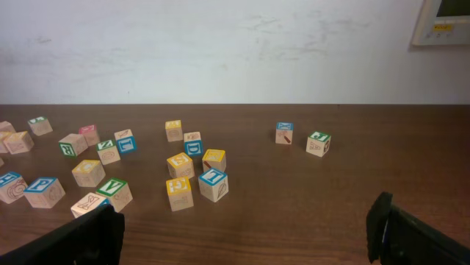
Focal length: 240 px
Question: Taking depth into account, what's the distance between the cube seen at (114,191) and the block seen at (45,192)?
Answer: approx. 0.100 m

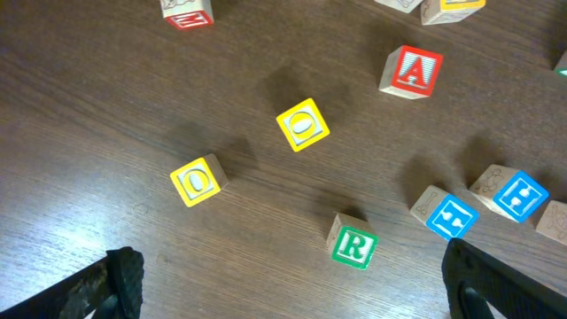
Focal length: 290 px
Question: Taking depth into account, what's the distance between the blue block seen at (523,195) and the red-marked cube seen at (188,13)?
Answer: approx. 0.281 m

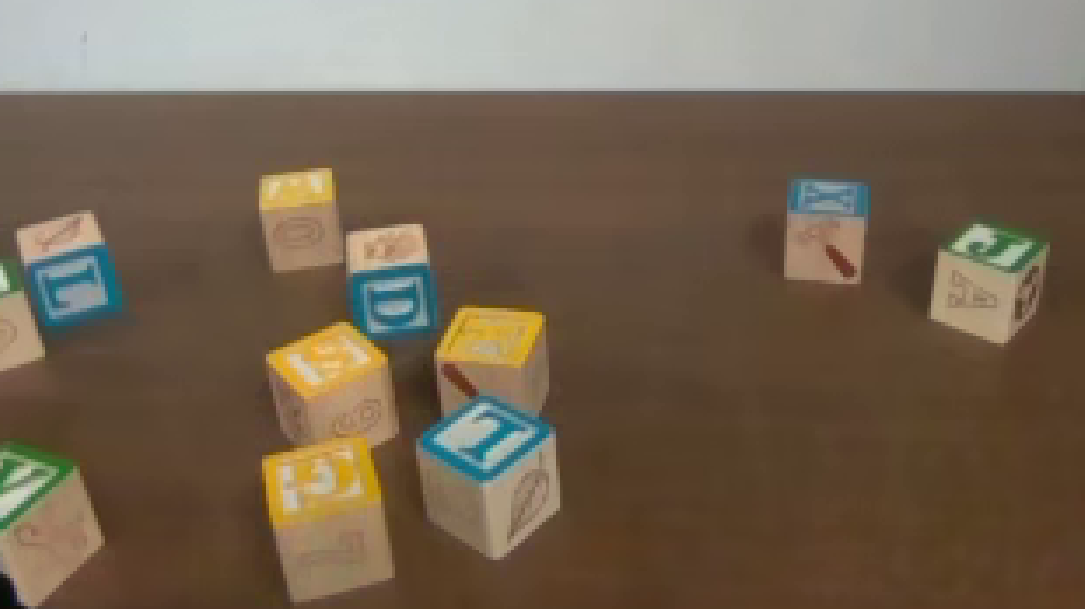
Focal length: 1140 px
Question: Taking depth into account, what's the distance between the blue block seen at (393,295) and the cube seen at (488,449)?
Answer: approx. 0.113 m

